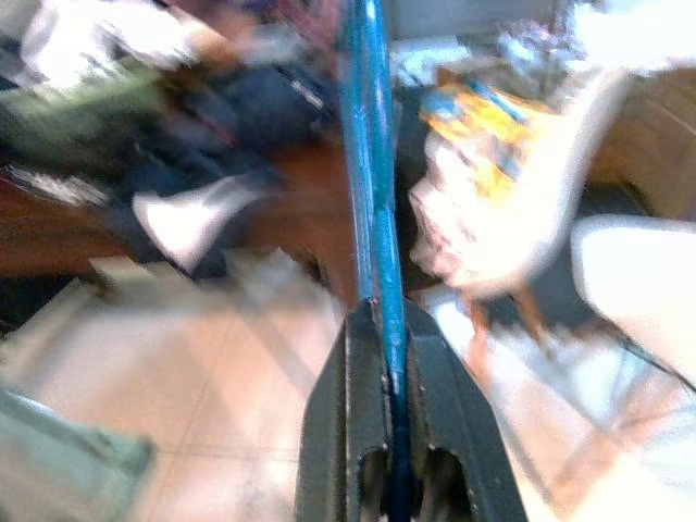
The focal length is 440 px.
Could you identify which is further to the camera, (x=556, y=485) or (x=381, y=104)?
(x=556, y=485)

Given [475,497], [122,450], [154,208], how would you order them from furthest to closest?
[122,450]
[154,208]
[475,497]

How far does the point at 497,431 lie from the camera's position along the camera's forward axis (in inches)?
2.74

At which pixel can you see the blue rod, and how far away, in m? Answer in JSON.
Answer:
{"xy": [375, 151], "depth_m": 0.096}

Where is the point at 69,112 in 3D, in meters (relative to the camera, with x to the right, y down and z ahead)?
(-0.352, -0.177, 0.542)

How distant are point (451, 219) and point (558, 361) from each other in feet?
2.222

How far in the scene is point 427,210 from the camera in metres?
0.612

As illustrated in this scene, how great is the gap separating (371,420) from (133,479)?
44.64 inches

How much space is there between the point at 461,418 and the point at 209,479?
3.436ft

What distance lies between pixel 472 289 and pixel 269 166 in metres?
0.353

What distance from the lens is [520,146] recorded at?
60.5 cm

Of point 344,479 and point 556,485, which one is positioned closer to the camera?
point 344,479

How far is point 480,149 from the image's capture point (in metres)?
0.631

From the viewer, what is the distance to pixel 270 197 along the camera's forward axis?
448 millimetres

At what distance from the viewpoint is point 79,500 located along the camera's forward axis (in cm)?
94.3

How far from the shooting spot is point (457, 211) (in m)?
0.607

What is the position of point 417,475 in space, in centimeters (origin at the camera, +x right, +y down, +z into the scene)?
(1.0, 3.5, 6.9)

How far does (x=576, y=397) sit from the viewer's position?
994mm
